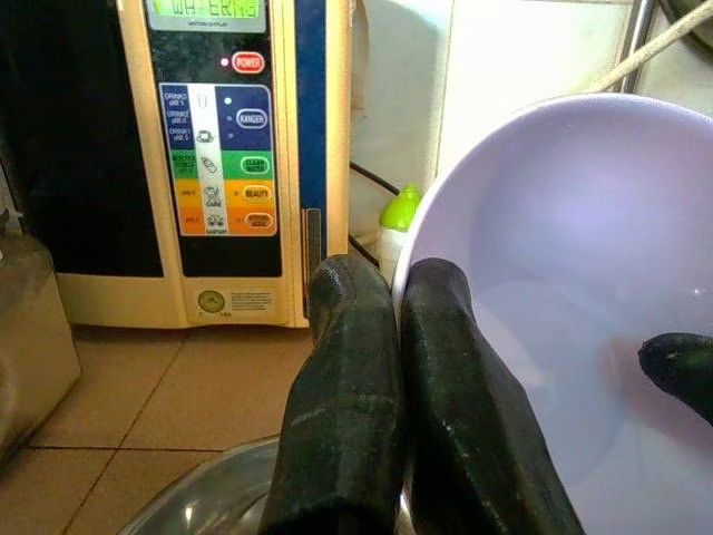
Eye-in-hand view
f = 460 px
Question: Check which of the spot at pixel (478, 229) and the spot at pixel (126, 370) is farther from the camera. Answer in a sentence.
Answer: Given the spot at pixel (478, 229) and the spot at pixel (126, 370), the farther one from the lens is the spot at pixel (126, 370).

Question: Estimate the camera's range to the spot at pixel (50, 464). Answer in a sentence.
Answer: The spot at pixel (50, 464) sits 0.248 m from the camera.

Question: Which is the more distant of the spot at pixel (671, 254) and the spot at pixel (90, 434)? Answer in a sentence.
Answer: Between the spot at pixel (90, 434) and the spot at pixel (671, 254), the one that lies farther from the camera is the spot at pixel (90, 434).

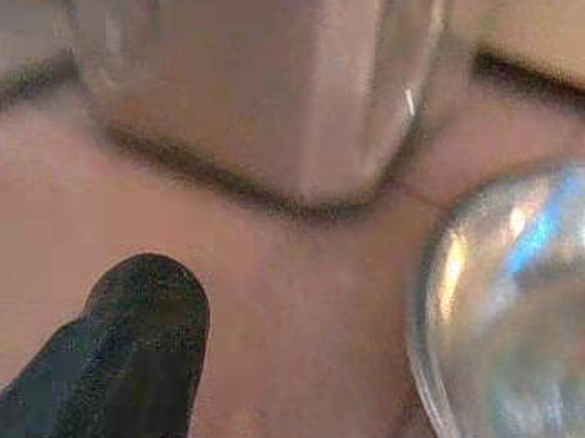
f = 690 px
Question: Check which of the spot at pixel (518, 66) and the spot at pixel (153, 4) is farther from the camera. Answer in a sentence.
Answer: Given the spot at pixel (518, 66) and the spot at pixel (153, 4), the farther one from the lens is the spot at pixel (518, 66).

Question: Estimate the camera's range to the spot at pixel (96, 309). Answer in a sentence.
Answer: The spot at pixel (96, 309) sits 0.087 m from the camera.

Question: Which is the more distant of the spot at pixel (392, 437) and the spot at pixel (562, 271)? Answer in a sentence.
Answer: Between the spot at pixel (562, 271) and the spot at pixel (392, 437), the one that lies farther from the camera is the spot at pixel (562, 271).

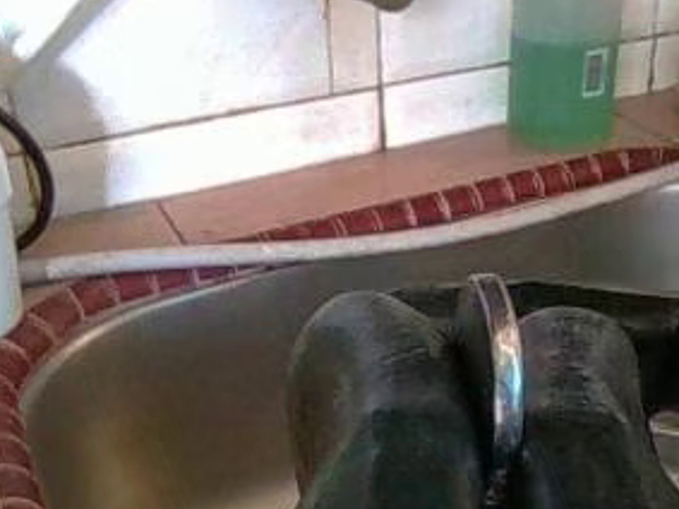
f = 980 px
Question: Check which of the spot at pixel (377, 490) and the spot at pixel (363, 27) is farther from the camera. Answer in a sentence.
Answer: Given the spot at pixel (377, 490) and the spot at pixel (363, 27), the farther one from the lens is the spot at pixel (363, 27).

Question: Estimate the camera's range to the spot at pixel (209, 54). Answer in a sentence.
Answer: The spot at pixel (209, 54) sits 0.494 m from the camera.

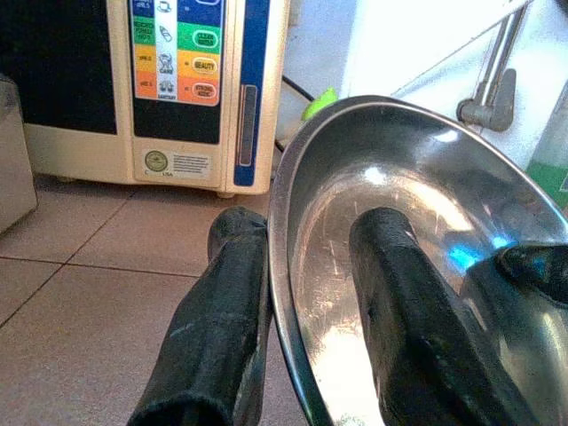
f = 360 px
Question: Check which of the spot at pixel (21, 127) and the spot at pixel (309, 300) is farther from the camera. Answer in a sentence.
Answer: Given the spot at pixel (21, 127) and the spot at pixel (309, 300), the farther one from the lens is the spot at pixel (21, 127).

Question: Estimate the camera's range to the spot at pixel (18, 233). Answer in a sentence.
Answer: The spot at pixel (18, 233) sits 0.254 m from the camera.

